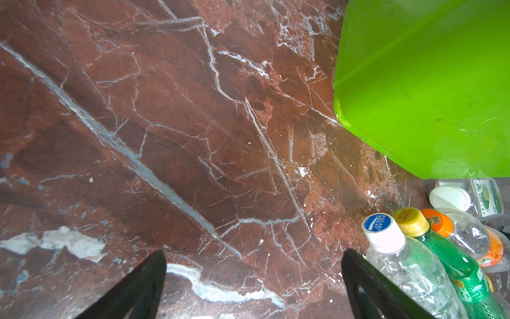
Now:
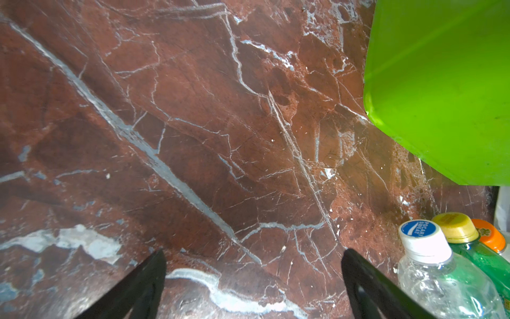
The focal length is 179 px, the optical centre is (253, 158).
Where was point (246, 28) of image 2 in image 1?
[223, 40]
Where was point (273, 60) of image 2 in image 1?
[249, 69]
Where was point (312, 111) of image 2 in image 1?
[286, 115]
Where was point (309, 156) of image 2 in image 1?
[283, 156]
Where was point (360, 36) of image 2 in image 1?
[330, 46]
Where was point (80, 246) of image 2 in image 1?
[65, 247]
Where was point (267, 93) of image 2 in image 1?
[243, 99]
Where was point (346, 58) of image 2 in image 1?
[317, 67]
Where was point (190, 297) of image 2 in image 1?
[173, 289]
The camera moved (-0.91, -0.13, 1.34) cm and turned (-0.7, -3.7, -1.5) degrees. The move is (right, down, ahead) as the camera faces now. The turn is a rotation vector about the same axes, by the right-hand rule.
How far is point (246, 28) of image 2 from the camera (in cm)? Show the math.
Same point in image 1: (223, 40)
Lens distortion: small, but non-square pixels can throw off triangulation
Depth: about 16.2 cm
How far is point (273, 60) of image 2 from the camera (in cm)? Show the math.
Same point in image 1: (249, 69)
Lens distortion: small, but non-square pixels can throw off triangulation
Depth: about 16.8 cm
